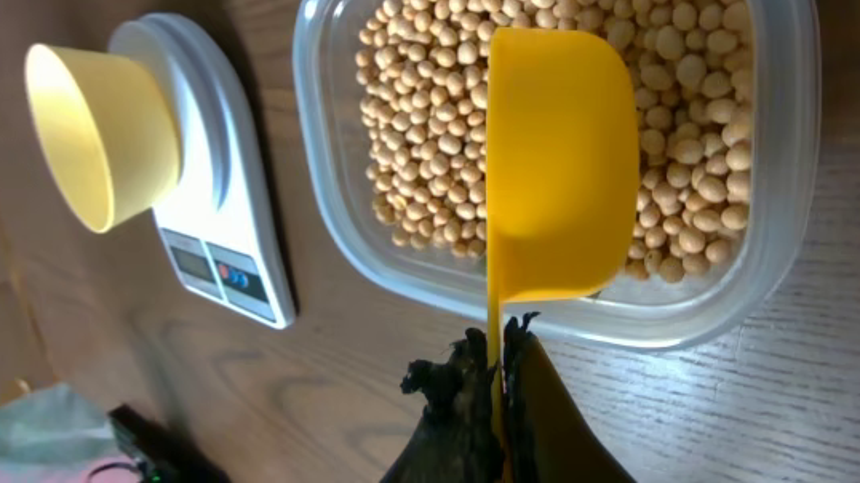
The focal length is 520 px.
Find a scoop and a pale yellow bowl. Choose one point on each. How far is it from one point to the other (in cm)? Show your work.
Scoop: pixel (563, 179), depth ≈ 10.3 cm
Pale yellow bowl: pixel (98, 104), depth ≈ 28.6 cm
Offset across the image ≈ 23.5 cm
Depth offset = 28.6 − 10.3 = 18.3 cm
Total distance = √(offset across the image² + depth offset²) = √(23.5² + 18.3²) = 29.8 cm
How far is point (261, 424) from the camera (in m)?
0.473
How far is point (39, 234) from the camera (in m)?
0.756
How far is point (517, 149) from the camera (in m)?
0.102
